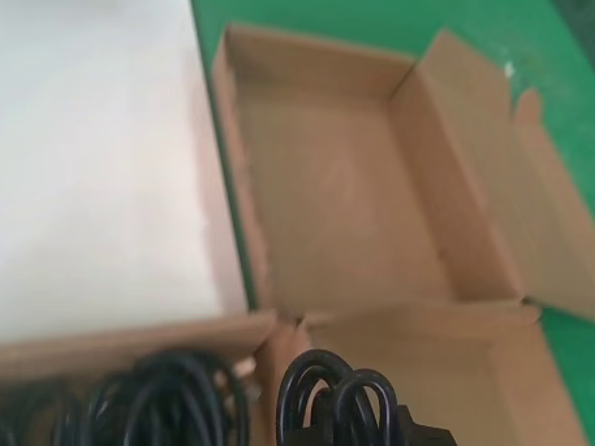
Prompt: Estimate, in the real 3D scene, the distance from the spot at pixel x=511, y=289 to the spot at pixel x=219, y=47. No need to be exact. Answer in a sentence.
Response: It's about 27 centimetres.

Prompt: Report the depth value at the spot at pixel x=455, y=229. No need to be exact. Answer in a sentence.
Response: The depth is 39 centimetres.

Prompt: If I'm looking through this camera, how far away is the spot at pixel x=210, y=432? No need to be exact. Answer in a sentence.
Response: The camera is 24 centimetres from the spot at pixel x=210, y=432.

Prompt: 70 centimetres: is the spot at pixel x=511, y=289 farther than that from the camera? Reply YES or NO.
Response: NO

